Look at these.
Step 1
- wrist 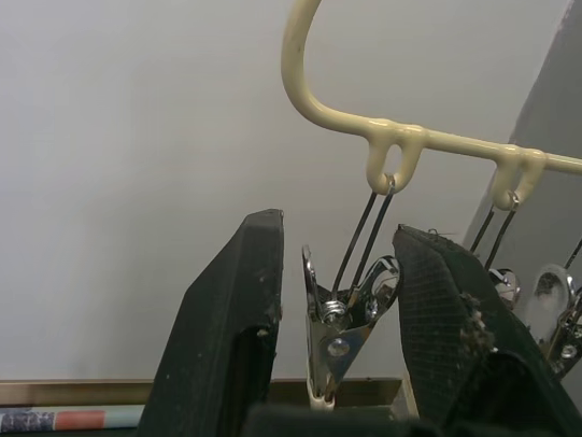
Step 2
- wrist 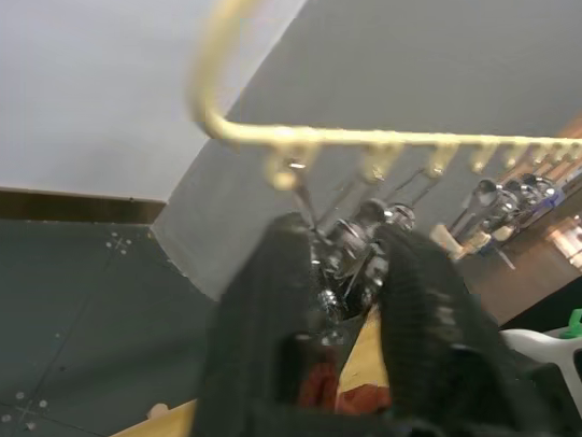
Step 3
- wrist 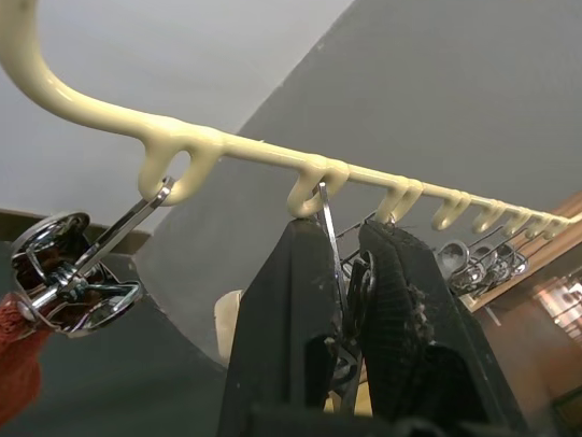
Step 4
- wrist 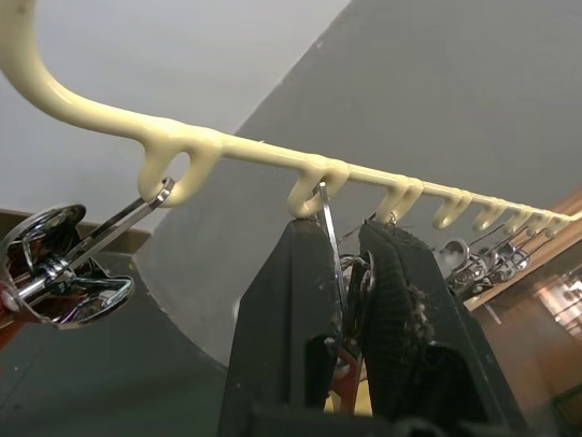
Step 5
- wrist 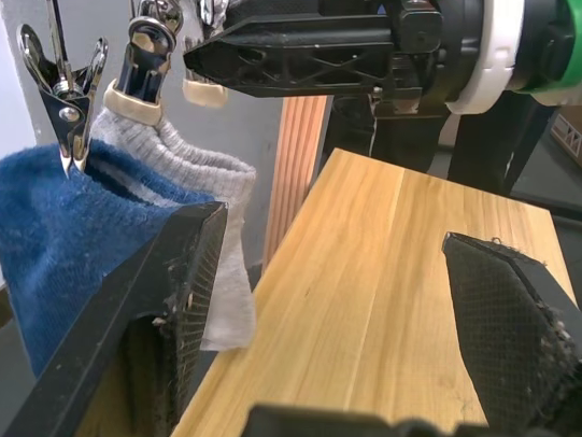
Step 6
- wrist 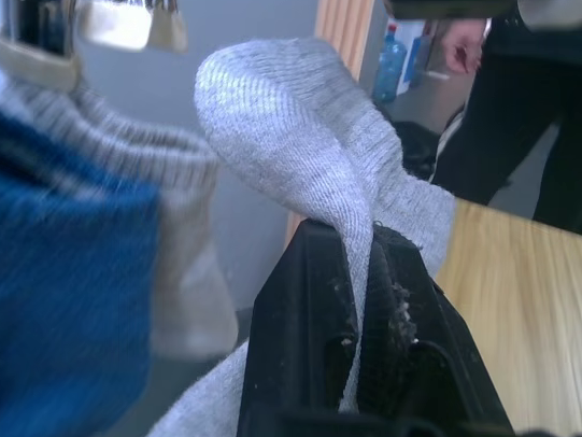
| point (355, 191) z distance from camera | 9 cm. |
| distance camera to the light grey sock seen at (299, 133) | 9 cm. |
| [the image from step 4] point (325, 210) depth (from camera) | 10 cm. |
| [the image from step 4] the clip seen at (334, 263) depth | 8 cm. |
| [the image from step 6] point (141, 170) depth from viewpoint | 13 cm. |
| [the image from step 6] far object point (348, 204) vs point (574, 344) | Point (574, 344). |
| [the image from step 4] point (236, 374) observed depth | 7 cm. |
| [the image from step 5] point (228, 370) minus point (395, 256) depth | -11 cm. |
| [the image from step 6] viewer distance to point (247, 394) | 6 cm. |
